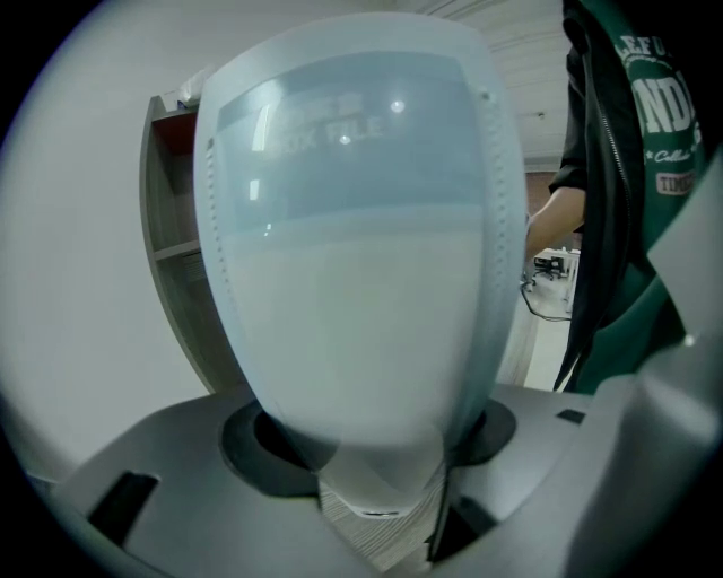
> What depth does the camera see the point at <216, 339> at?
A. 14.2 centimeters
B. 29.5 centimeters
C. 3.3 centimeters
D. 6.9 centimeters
B
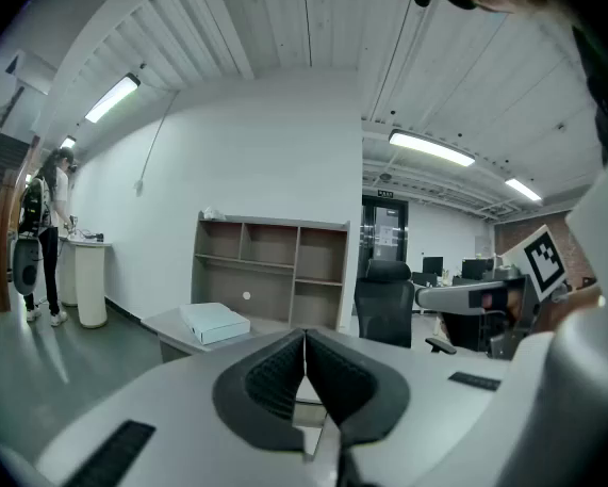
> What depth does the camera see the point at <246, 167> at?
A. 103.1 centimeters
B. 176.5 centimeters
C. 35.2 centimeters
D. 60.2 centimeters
A
